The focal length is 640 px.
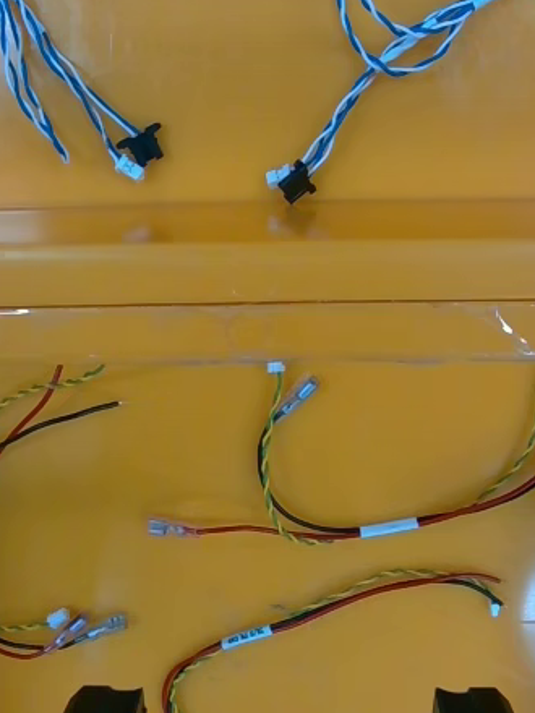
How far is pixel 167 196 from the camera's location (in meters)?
0.218

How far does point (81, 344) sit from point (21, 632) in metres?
0.172

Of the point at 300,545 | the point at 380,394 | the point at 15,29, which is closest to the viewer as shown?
the point at 15,29

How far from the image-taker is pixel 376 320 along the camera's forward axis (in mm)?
162

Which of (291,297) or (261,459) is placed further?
(261,459)

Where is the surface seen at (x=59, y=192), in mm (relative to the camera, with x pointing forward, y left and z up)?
(219, 69, 55)

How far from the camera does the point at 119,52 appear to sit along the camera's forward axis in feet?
0.671

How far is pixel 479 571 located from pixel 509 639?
0.040 meters

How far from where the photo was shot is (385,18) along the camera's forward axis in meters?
0.198

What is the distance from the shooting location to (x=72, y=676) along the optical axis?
28.0 centimetres

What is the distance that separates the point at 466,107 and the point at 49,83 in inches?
5.20

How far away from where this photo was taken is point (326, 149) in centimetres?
20.6

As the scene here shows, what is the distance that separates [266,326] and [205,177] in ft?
0.247

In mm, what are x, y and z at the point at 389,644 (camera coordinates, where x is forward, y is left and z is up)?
(269, -53, -126)

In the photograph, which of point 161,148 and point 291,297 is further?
point 161,148

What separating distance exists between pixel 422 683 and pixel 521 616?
5.4 centimetres

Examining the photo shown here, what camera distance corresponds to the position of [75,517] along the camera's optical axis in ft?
0.837

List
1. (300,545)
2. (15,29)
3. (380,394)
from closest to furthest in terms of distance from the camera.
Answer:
1. (15,29)
2. (380,394)
3. (300,545)

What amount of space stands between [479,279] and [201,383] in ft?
0.370

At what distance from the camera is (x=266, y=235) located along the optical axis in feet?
0.581

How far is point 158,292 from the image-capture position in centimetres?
16.3

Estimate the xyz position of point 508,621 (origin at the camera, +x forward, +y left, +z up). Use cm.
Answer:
(26.4, -10.4, -11.4)

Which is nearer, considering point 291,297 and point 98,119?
point 291,297
